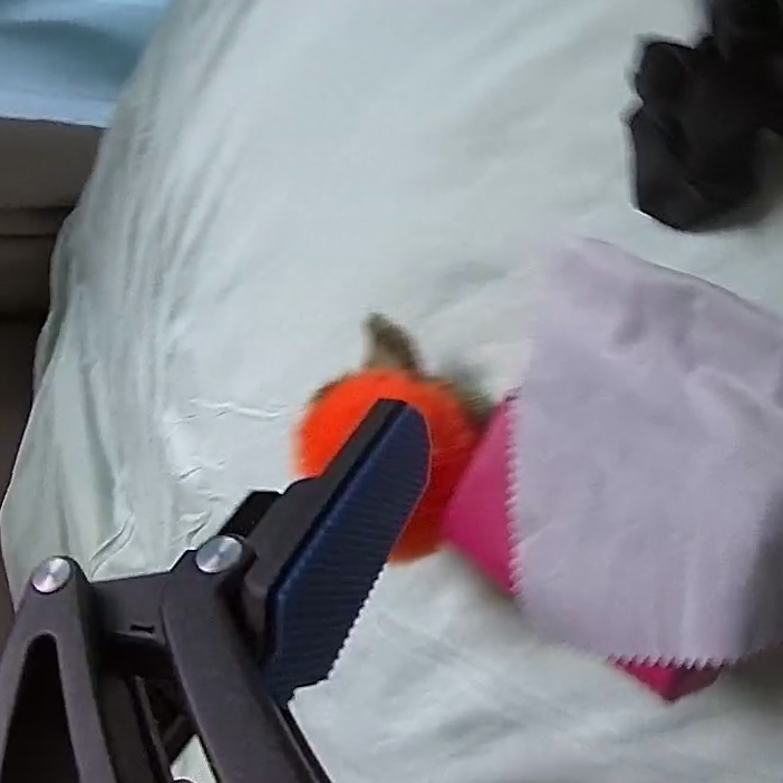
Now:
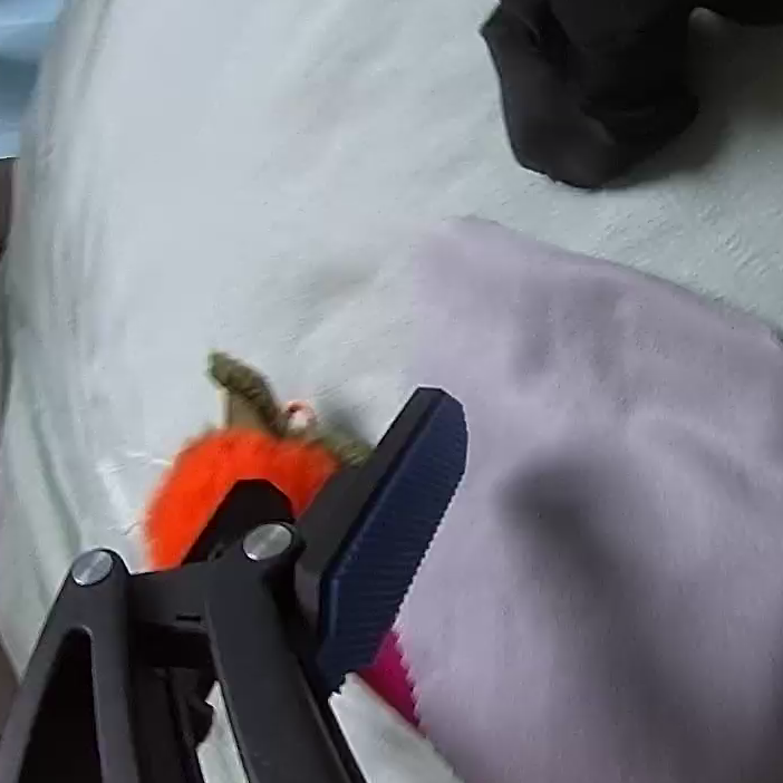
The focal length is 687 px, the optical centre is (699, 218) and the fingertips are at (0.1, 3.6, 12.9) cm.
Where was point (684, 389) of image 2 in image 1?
[727, 356]
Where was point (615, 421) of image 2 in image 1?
[680, 373]
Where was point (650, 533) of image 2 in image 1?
[695, 441]
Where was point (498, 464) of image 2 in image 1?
[598, 396]
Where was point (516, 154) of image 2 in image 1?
[635, 202]
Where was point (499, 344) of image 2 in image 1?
[608, 323]
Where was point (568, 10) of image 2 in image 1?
[687, 120]
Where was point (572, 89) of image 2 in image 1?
[681, 166]
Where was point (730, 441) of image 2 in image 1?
[752, 390]
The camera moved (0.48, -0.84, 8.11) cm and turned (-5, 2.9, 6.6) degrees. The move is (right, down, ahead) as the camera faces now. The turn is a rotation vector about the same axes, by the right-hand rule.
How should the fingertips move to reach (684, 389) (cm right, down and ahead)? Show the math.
Same point in image 1: (727, 356)
Lens distortion: small
With the camera's turn undone = (727, 356) rotated by (5, -2.9, -6.6) degrees = (704, 292)
Parallax in y = 292 - 389 = -97 px
Pixels from centre = 292 - 218 = 74 px
Depth = (focal length · move down - pixels from centre · move ahead) / parallax = (687 · (-0.84) - 74 · 8.11) / (-97) = (-577.08 - 600.14) / (-97) = -1177.22 / (-97) = 12.1 cm
Right of the camera = (x - centre x) · depth / focal length = (684 - 699) · 12.1 / 687 = -0.3 cm
Down from the camera = (y - centre y) · depth / focal length = (389 - 218) · 12.1 / 687 = 3.0 cm
Offset = (right, down, depth) - fingertips = (-0.3, 3.0, 12.1) - (0.1, 3.6, 12.9) = (-0.4, -0.6, -0.8) cm
Would the fingertips close on that exact spot? yes
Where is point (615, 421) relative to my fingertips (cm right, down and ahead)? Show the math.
Same point in image 1: (680, 373)
Lens distortion: small
With the camera's turn undone = (680, 373) rotated by (5, -2.9, -6.6) degrees = (660, 315)
Parallax in y = 315 - 421 = -106 px
Pixels from centre = 315 - 218 = 97 px
Depth = (focal length · move down - pixels from centre · move ahead) / parallax = (687 · (-0.84) - 97 · 8.11) / (-106) = (-577.08 - 786.67) / (-106) = -1363.75 / (-106) = 12.9 cm
Right of the camera = (x - centre x) · depth / focal length = (615 - 699) · 12.9 / 687 = -1.6 cm
Down from the camera = (y - centre y) · depth / focal length = (421 - 218) · 12.9 / 687 = 3.8 cm
Offset = (right, down, depth) - fingertips = (-1.6, 3.8, 12.9) - (0.1, 3.6, 12.9) = (-1.7, 0.2, 0.0) cm
Would the fingertips close on that exact spot? yes
